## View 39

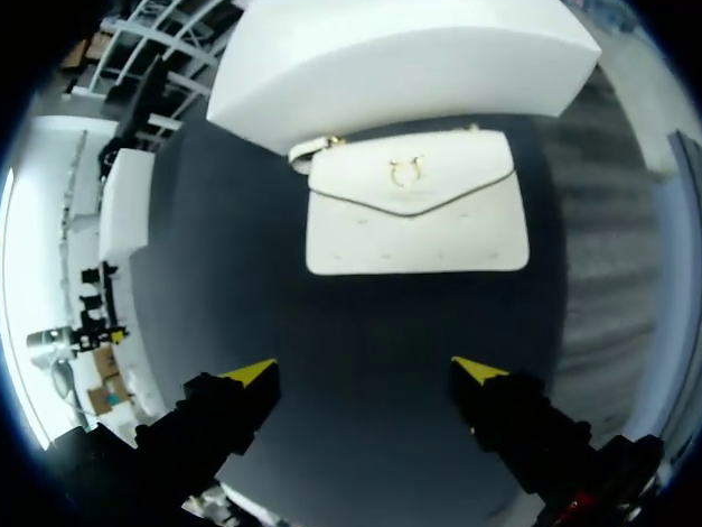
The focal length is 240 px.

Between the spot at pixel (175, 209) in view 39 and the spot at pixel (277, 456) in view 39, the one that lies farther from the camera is the spot at pixel (175, 209) in view 39.
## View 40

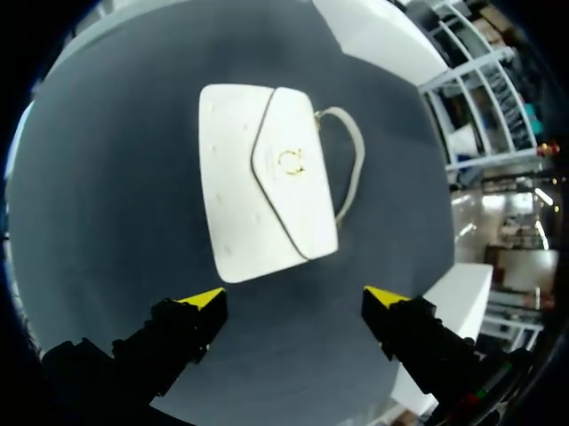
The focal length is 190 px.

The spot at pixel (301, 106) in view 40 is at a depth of 19 cm.
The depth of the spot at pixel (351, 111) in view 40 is 28 cm.
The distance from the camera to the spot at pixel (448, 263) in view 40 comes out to 41 cm.
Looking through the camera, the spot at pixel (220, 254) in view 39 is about 37 cm away.
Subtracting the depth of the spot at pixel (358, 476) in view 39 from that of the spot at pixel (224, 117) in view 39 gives -10 cm.
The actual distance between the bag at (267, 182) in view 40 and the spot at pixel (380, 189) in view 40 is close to 22 cm.
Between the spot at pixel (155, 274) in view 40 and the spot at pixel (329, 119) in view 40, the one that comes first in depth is the spot at pixel (155, 274) in view 40.
